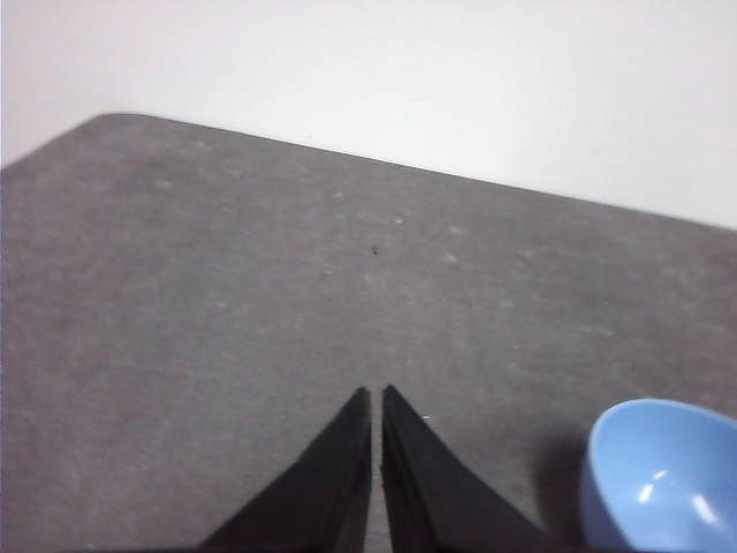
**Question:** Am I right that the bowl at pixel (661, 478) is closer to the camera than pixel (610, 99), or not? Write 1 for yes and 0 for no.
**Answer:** 1

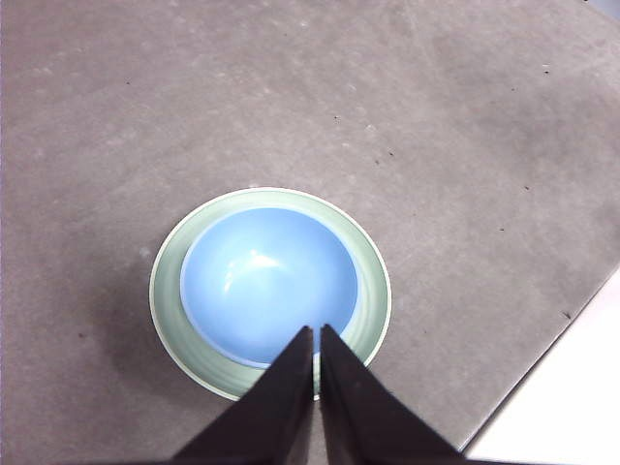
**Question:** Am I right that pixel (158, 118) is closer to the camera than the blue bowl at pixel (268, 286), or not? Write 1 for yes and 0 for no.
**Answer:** 0

